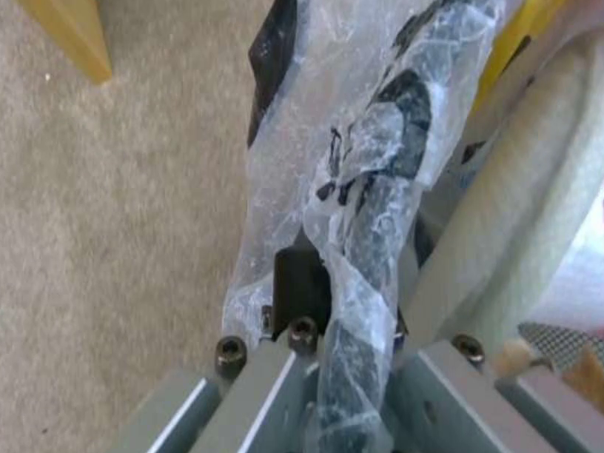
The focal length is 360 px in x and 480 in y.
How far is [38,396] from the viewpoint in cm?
38.6

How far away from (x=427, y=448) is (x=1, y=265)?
1.688ft

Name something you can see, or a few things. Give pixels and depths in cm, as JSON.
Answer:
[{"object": "white slipper", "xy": [527, 198], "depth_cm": 11.8}]

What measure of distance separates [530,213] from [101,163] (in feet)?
1.47

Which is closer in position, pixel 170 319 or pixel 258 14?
pixel 170 319

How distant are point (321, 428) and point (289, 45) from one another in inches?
5.24

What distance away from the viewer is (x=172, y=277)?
1.304ft

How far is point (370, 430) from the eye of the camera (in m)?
0.09

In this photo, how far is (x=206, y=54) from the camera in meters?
0.44

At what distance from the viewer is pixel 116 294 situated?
40.0 cm

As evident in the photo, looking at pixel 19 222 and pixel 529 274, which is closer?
pixel 529 274

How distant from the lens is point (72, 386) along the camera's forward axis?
385 mm

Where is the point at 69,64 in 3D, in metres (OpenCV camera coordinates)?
(-0.303, -0.159, 0.459)

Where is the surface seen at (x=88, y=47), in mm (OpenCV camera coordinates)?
(-246, -155, 408)

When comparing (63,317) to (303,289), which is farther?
(63,317)

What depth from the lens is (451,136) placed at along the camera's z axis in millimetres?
106

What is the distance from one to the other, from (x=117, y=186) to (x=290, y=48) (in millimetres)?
330

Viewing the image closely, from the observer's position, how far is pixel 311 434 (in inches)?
3.73
